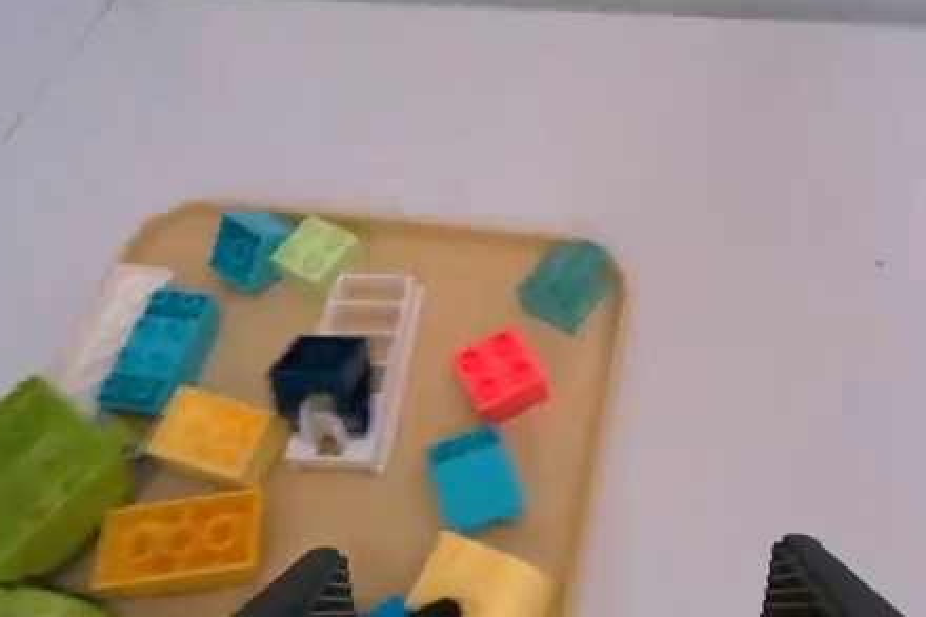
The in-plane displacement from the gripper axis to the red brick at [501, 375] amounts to 2.4 cm to the left and 12.0 cm down.
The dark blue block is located 25.4 cm from the end effector's fingertips.
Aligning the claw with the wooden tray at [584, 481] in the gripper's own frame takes 1.1 cm to the right and 15.2 cm down.
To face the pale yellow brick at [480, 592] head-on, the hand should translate 2.9 cm to the left and 16.3 cm down.
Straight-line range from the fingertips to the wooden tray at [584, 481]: 25.5 cm.
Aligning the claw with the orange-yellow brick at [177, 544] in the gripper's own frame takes 15.3 cm to the left and 16.4 cm down.
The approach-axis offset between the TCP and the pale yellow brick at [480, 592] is 15.3 cm.
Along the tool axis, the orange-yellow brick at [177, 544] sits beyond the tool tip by 17.9 cm.
